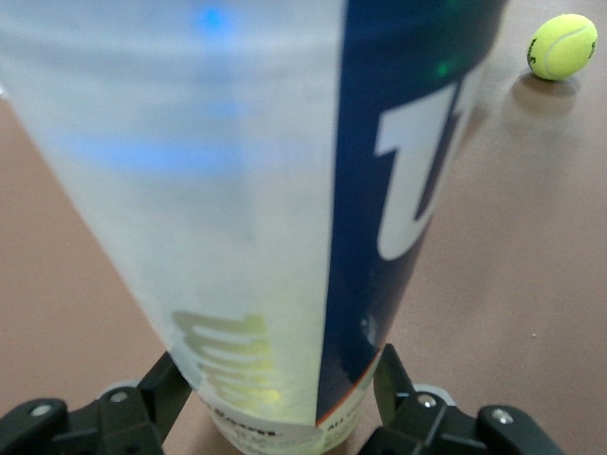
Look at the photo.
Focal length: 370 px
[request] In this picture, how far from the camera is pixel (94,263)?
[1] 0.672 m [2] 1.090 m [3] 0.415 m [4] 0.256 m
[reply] 4
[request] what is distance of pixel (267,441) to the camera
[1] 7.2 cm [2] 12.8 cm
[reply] 2
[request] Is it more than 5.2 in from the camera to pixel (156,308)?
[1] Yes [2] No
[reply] 2
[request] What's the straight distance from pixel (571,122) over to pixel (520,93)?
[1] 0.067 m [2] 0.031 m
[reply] 1
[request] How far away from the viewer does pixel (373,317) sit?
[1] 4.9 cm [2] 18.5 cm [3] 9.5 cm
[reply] 3
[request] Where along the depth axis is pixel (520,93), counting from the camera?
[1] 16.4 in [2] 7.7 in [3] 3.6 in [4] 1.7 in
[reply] 1
